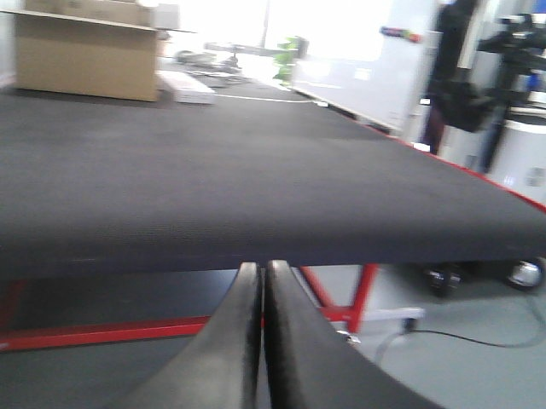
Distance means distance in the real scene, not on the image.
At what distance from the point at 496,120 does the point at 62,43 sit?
5.634 ft

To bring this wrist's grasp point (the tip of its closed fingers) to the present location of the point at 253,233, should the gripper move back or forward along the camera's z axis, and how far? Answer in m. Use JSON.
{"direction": "forward", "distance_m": 0.493}

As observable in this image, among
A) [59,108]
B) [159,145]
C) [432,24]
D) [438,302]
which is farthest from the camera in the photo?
[438,302]

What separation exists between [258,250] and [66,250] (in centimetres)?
25.1

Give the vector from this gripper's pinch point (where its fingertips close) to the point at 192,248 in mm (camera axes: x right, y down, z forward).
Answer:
(-101, 55, 459)

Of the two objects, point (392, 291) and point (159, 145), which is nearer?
point (159, 145)

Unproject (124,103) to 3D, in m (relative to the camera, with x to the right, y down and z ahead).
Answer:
(-0.457, -0.269, 1.362)

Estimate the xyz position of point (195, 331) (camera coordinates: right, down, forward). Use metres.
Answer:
(-0.230, 0.478, 1.389)

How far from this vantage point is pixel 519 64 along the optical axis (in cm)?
153.0

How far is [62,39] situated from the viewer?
1.310 metres

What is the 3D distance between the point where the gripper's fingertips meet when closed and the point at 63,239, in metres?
0.488

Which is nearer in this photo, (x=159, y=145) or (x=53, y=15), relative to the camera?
(x=159, y=145)

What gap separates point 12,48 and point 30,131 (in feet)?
1.803

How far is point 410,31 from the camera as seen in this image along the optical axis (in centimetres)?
138.6

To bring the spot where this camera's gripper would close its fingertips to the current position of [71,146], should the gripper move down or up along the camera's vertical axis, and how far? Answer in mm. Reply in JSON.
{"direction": "up", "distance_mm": 112}

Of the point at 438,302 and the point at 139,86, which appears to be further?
the point at 438,302

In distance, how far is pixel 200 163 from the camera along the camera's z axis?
0.854m

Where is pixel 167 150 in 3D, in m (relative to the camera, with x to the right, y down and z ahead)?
(-0.212, -0.079, 0.911)

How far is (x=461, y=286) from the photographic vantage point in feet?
6.883

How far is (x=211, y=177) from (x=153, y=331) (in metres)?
0.787

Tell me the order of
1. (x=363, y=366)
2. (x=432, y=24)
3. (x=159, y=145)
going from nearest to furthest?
(x=363, y=366) → (x=159, y=145) → (x=432, y=24)

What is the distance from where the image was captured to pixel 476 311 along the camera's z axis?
1901 mm

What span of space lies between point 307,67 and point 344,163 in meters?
1.350

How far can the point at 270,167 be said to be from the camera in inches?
35.05

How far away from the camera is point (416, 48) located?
1.353 metres

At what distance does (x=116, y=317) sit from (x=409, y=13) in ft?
4.644

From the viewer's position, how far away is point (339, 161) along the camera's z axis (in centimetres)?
100.9
